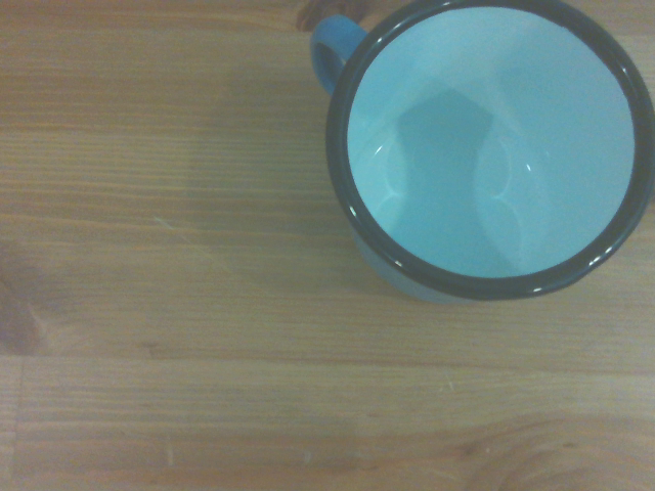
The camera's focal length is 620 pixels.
Would you say the spot at pixel (x=291, y=452) lies more than 100 mm from where the camera is? Yes
Would you say the spot at pixel (x=490, y=117) lies more than 400 mm from where the camera is? No
Would you say the spot at pixel (x=215, y=42) lies more than 100 mm from where the camera is? Yes
Would you say the spot at pixel (x=250, y=278) lies more than 520 mm from where the camera is? No
Would you say the spot at pixel (x=325, y=472) lies more than 200 mm from where the camera is? Yes
Would you say the spot at pixel (x=175, y=374) lies more than 500 mm from where the camera is? No
Report the depth value at the spot at pixel (x=556, y=98). Answer in millimetres. Answer in a sentence. Its depth is about 208 mm.
how far away is the spot at pixel (x=291, y=452) from the spot at pixel (x=215, y=42)
Answer in millimetres. Answer in a sentence. That's roughly 172 mm.
